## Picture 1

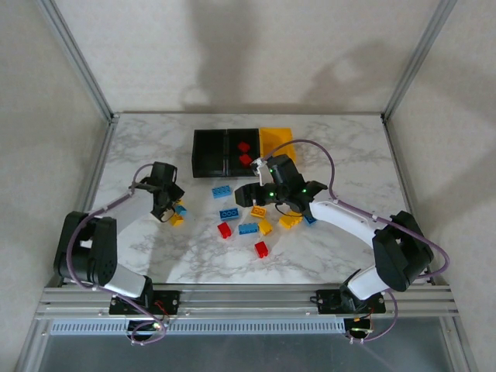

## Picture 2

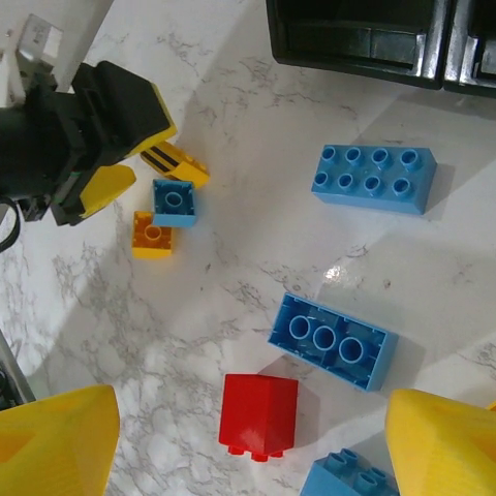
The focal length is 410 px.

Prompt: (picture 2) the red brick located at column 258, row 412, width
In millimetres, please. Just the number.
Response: 43

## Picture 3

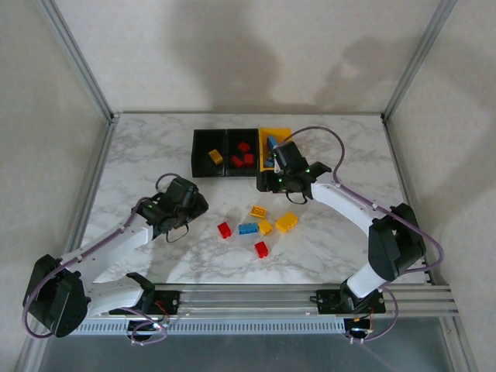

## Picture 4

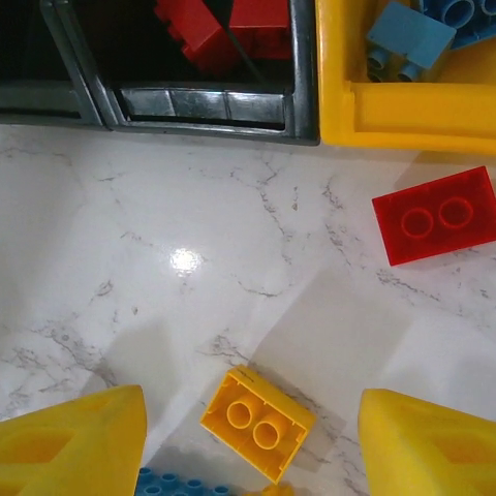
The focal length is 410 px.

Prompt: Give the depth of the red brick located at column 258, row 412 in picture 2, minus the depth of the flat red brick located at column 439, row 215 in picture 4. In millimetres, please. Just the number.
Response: 41

